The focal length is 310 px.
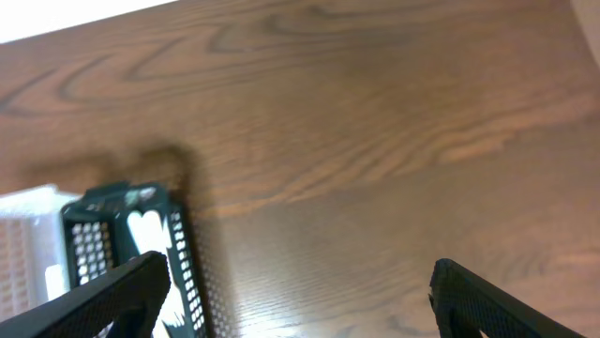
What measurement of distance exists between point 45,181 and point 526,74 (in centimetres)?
73.0

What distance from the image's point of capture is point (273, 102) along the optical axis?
17.80 inches

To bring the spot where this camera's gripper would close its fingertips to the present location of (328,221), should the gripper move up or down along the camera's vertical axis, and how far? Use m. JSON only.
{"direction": "down", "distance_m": 0.040}

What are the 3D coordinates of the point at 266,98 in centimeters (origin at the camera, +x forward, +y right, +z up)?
(45.3, -4.5, 10.3)

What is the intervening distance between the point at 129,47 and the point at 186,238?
1.013 feet

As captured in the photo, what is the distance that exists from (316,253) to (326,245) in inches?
0.72

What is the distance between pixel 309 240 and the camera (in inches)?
16.62

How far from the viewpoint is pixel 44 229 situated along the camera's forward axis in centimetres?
43.1

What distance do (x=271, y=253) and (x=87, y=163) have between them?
30.1 cm

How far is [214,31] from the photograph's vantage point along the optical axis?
0.471 metres

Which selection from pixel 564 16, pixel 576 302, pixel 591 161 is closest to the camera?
pixel 576 302

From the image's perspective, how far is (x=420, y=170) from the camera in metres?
0.432

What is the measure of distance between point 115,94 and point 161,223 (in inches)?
8.37

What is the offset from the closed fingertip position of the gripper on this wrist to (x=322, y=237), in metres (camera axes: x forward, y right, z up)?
(0.328, 0.036, -0.061)

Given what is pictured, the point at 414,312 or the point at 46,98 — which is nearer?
the point at 414,312

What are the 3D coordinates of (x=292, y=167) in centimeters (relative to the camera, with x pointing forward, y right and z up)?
(43.8, -0.7, 0.0)

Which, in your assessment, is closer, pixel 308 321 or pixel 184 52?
pixel 308 321

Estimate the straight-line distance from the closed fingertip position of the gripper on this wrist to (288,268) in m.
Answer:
0.339

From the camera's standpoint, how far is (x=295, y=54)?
46.2cm

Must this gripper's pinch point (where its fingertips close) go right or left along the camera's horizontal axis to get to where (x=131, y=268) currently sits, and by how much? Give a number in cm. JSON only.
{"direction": "left", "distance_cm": 4.4}

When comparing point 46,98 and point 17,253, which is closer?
point 17,253

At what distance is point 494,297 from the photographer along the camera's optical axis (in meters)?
0.069

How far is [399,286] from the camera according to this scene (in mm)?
411

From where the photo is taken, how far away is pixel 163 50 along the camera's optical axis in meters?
0.468

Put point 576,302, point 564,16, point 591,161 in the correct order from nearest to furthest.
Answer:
point 576,302, point 591,161, point 564,16

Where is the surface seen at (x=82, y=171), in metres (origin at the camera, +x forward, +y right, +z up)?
(0.444, -0.315, -0.005)

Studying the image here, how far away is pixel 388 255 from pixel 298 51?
0.326 meters
